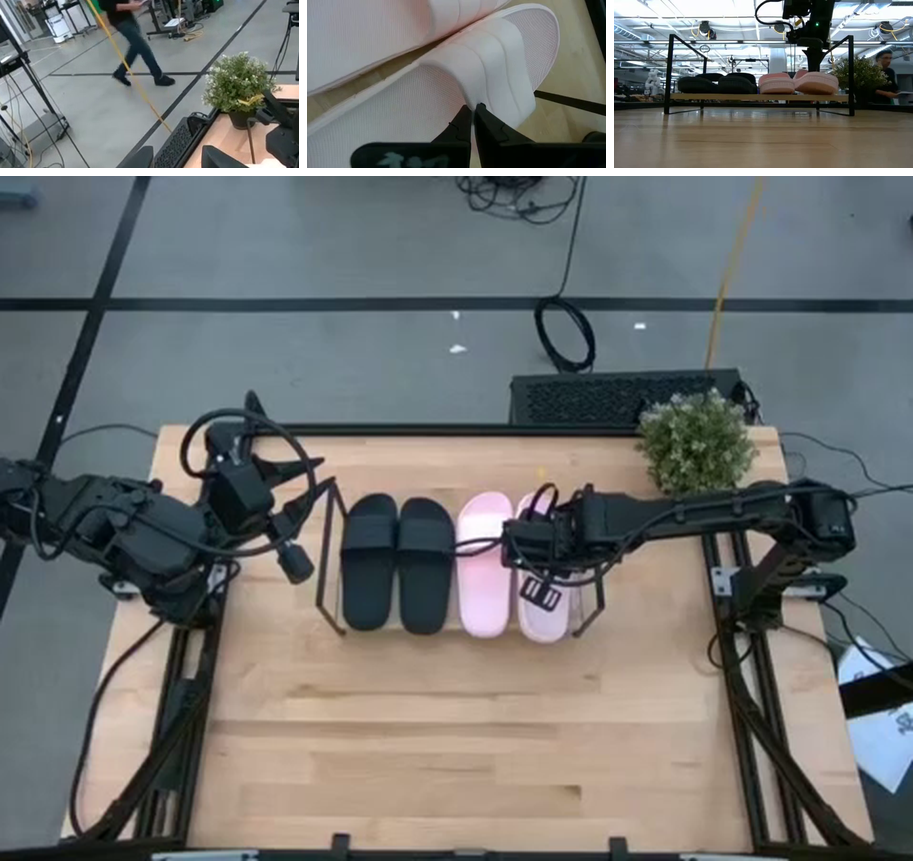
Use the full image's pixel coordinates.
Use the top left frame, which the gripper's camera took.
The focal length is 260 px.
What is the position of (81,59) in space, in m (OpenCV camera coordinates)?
(-1.426, -0.500, 5.521)

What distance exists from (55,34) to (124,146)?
4826 mm

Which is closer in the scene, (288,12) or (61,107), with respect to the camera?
(288,12)

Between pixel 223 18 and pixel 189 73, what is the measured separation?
1.887 metres

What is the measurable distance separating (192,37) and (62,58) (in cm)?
307.0

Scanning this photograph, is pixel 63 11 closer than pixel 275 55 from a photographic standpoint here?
No

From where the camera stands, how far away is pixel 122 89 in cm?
352.6

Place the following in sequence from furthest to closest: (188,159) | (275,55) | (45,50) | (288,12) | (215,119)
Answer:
1. (45,50)
2. (275,55)
3. (288,12)
4. (215,119)
5. (188,159)

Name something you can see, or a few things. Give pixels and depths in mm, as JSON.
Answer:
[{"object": "person", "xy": [122, 18], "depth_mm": 2944}]

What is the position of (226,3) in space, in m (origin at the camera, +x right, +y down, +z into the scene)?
(1.534, -1.592, 5.314)

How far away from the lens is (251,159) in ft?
2.096

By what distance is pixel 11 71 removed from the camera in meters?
2.713

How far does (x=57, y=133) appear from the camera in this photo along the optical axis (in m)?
3.018

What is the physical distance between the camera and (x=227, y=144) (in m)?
0.718

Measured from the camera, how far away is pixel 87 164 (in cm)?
229.8

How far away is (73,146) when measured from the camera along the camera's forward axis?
2678 mm

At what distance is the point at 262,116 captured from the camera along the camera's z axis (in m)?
0.446

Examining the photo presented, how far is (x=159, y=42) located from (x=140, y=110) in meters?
2.141
